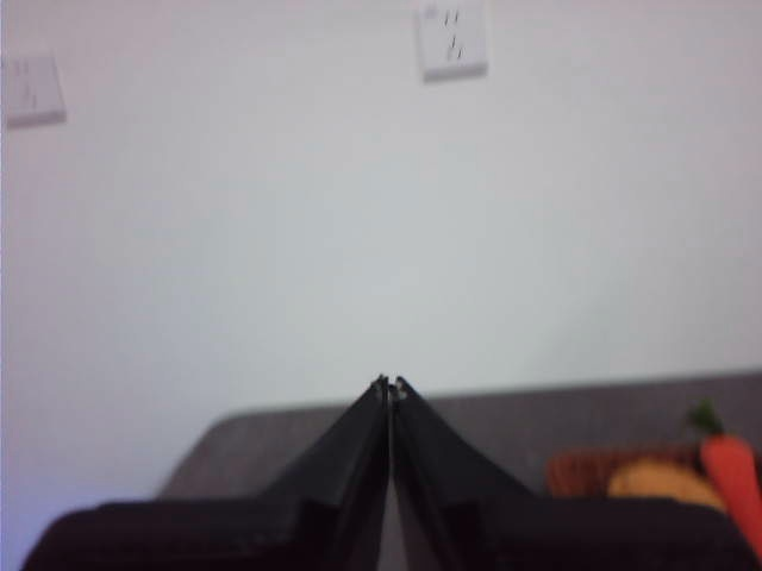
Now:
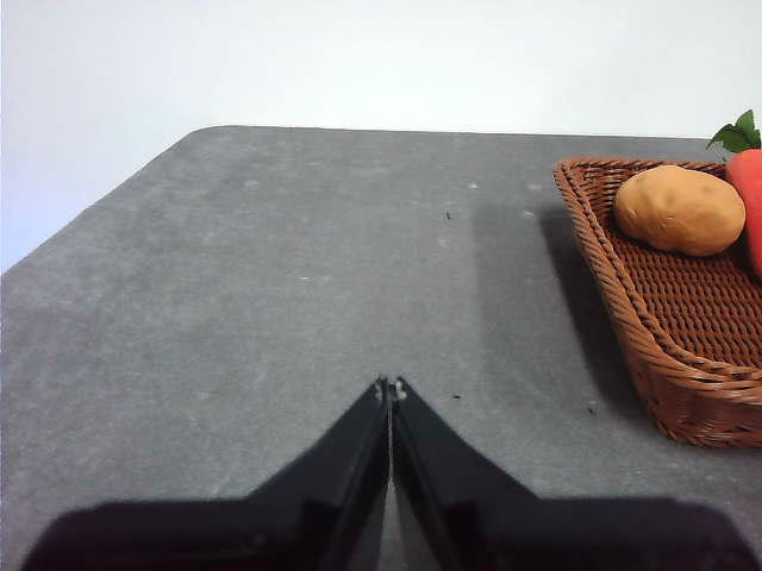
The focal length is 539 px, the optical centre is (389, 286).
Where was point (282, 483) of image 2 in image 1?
on the gripper
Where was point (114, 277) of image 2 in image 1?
out of view
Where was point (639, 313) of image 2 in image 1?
out of view
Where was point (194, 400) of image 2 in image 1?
out of view
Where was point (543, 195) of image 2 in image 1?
[543, 474]
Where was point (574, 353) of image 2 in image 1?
out of view
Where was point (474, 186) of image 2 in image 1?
hidden
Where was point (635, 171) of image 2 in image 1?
[619, 464]
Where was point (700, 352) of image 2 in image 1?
out of view
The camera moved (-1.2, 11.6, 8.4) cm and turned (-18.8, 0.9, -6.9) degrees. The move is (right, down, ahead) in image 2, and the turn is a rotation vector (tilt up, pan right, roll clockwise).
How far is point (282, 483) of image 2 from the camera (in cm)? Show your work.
In image 1: it moves with the camera, so can't triangulate
Depth by eye ≈ 8.3 cm
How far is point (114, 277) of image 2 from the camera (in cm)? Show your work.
In image 1: out of view, so can't triangulate
Depth by eye ≈ 41.0 cm
